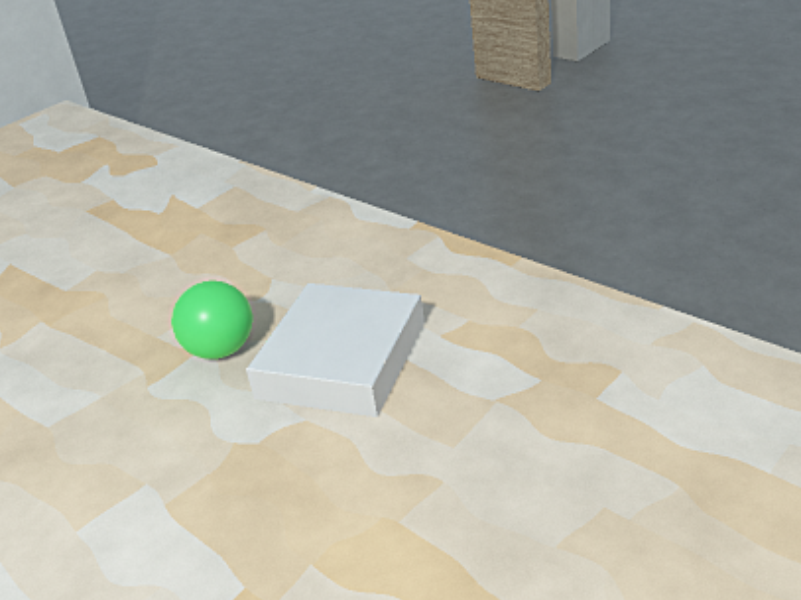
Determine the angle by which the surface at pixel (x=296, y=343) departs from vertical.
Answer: 90°
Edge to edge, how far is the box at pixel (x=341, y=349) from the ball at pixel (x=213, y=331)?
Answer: 2.2 cm
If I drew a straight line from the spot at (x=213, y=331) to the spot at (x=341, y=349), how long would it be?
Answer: 9.3 cm
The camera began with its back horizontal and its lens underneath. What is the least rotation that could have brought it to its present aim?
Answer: 54°
